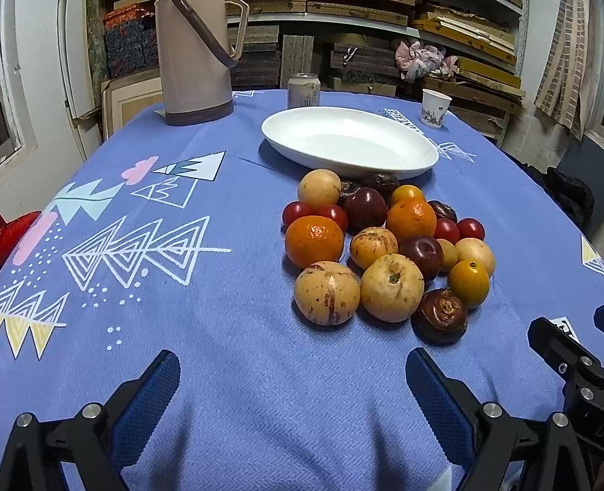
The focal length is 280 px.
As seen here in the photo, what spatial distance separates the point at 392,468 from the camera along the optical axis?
110 mm

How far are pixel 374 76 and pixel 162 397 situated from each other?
1.631m

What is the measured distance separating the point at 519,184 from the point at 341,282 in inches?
18.43

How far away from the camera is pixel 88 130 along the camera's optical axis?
1157 millimetres

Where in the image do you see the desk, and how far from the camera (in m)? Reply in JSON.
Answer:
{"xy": [183, 318], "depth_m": 0.182}

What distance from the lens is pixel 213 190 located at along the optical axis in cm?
31.1

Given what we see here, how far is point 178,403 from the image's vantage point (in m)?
0.135

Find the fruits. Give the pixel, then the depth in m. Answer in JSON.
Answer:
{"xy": [384, 245], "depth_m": 0.204}

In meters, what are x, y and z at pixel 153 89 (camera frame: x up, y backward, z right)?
(0.858, -1.174, -0.773)

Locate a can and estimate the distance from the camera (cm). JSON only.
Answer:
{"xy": [304, 91], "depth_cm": 48.6}

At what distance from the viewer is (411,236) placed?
0.224m

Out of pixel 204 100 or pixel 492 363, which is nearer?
pixel 492 363

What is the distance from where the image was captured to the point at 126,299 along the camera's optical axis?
190 millimetres

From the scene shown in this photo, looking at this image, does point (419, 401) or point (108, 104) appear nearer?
point (419, 401)

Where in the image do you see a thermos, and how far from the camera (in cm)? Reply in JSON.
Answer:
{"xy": [194, 49], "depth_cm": 41.2}

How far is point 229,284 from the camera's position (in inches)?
8.18

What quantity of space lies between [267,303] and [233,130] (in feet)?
1.250

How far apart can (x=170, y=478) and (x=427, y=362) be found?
14.3cm

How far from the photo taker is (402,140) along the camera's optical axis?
1.405 feet

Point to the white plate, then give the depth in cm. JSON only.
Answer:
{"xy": [350, 145], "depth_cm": 41.3}

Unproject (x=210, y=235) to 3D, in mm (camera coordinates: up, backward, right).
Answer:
(10, -249, -84)

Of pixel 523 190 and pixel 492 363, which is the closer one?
pixel 492 363
